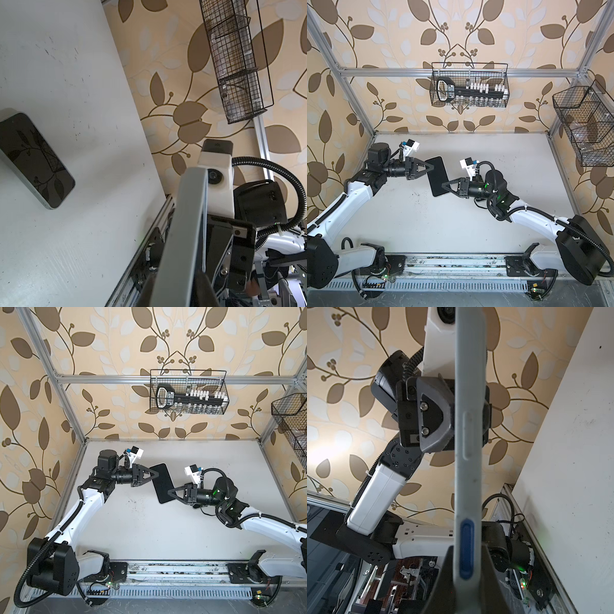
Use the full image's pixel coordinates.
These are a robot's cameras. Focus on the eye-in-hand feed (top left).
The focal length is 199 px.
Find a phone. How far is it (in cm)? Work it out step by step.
Position in the image: (30, 159)
Edges: (15, 174), (50, 146)
Apparent size = √((50 - 15)² + (174 - 146)²) = 45 px
Actual size ≈ 7.0 cm
Distance = focal length × actual size / apparent size = 199 × 7.0 / 45 = 31.0 cm
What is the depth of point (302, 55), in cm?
61.6
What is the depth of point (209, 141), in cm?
21.4
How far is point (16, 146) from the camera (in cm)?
30.3
